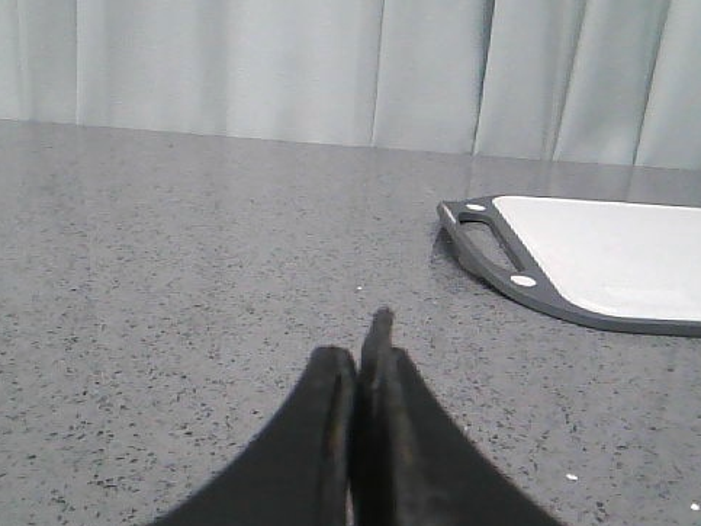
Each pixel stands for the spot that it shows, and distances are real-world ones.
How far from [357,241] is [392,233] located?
0.037 meters

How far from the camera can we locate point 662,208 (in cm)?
61.3

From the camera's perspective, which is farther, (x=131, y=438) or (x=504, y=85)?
(x=504, y=85)

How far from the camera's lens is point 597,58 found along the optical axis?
76.0cm

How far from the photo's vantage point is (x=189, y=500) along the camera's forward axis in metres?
0.070

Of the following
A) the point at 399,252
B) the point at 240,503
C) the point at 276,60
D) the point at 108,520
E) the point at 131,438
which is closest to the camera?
the point at 240,503

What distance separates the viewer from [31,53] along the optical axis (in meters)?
0.731

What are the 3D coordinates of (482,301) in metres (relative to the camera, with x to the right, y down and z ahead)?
(0.077, 0.022, 0.416)

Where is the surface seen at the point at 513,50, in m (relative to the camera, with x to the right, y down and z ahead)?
(0.173, -0.226, 0.747)

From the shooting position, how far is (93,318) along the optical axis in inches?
14.31

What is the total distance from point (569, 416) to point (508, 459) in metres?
0.047

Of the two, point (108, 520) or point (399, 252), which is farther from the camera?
point (399, 252)

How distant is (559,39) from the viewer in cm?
74.7

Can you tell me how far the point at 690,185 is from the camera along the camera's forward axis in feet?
2.413

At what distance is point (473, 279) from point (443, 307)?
4.9cm

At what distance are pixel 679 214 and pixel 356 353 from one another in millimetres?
382

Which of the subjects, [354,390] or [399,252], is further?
[399,252]

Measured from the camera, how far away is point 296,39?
0.736m

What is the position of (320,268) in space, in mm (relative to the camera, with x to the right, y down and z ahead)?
(-19, 3, 445)

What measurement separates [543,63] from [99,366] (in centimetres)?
59.8

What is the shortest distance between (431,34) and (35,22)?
40.2cm

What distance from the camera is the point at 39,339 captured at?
1.120 ft

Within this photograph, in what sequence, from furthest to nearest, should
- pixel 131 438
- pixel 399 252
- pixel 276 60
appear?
pixel 276 60
pixel 399 252
pixel 131 438
